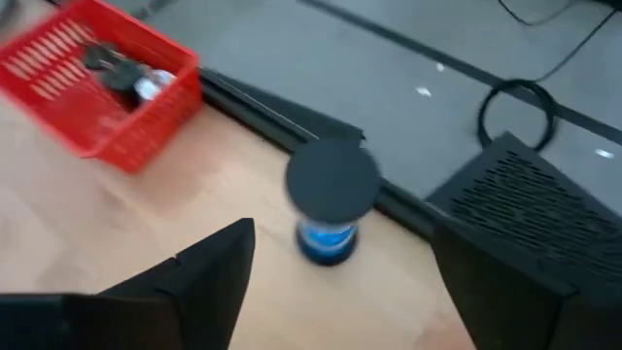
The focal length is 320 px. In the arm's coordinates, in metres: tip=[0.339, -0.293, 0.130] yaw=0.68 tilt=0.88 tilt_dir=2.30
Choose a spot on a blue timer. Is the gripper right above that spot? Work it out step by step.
Blue timer: at (329, 208)
Spot straight below the gripper: (338, 292)
Gap right in the picture ≈ -0.004 m
Gap up in the picture ≈ 0.019 m
Picture right, in the arm's axes = (cos(yaw), sin(yaw)) = (cos(0.68), sin(0.68)) = (0.778, 0.629)
Picture up, in the arm's axes = (-sin(yaw), cos(yaw)) = (-0.629, 0.778)
Move = gap right * picture right + gap up * picture up = -0.004 * (0.778, 0.629) + 0.019 * (-0.629, 0.778) = (-0.015, 0.012) m
Goal = tip + move = (0.339, -0.293) + (-0.015, 0.012) = (0.324, -0.281) m
Length of the move = sqrt((-0.015)^2 + 0.012^2) = 0.019 m
Lined up (within 0.02 m)? 0.019 < 0.02, so yes
